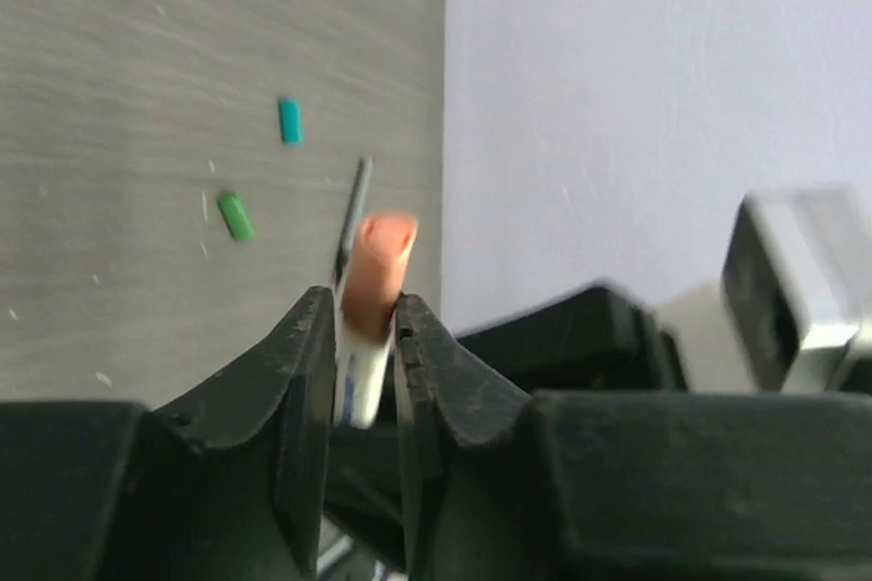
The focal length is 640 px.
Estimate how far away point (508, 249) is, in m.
0.703
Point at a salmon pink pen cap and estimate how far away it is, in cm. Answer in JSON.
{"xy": [387, 230], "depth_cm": 13.1}
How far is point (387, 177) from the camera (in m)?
0.590
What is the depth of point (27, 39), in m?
0.280
